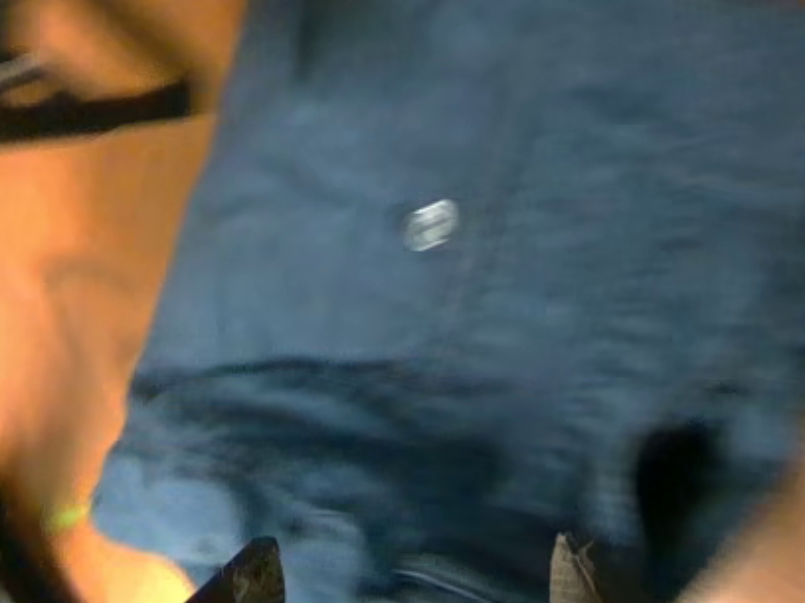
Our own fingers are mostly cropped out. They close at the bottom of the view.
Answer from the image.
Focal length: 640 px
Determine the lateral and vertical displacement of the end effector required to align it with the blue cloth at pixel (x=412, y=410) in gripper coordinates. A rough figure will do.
Left: 1 millimetre, down: 46 millimetres.
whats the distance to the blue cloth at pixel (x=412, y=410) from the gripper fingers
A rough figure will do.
141 millimetres.
